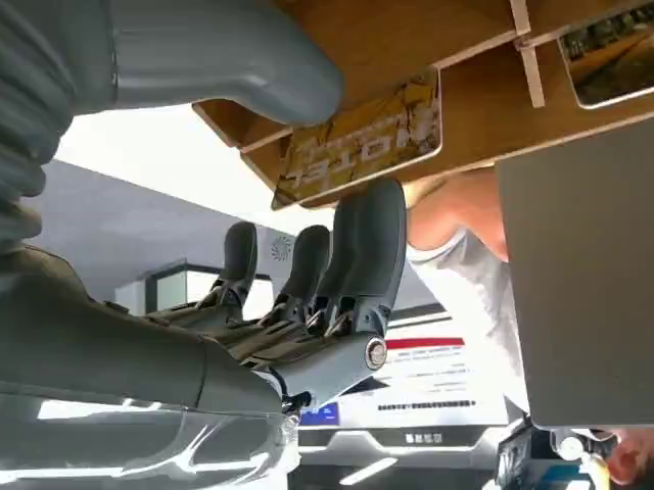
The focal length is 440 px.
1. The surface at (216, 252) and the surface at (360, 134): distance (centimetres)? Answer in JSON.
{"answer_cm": 323.8}
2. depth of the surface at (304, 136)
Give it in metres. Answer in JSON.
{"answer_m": 0.149}
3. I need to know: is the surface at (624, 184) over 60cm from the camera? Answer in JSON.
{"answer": false}
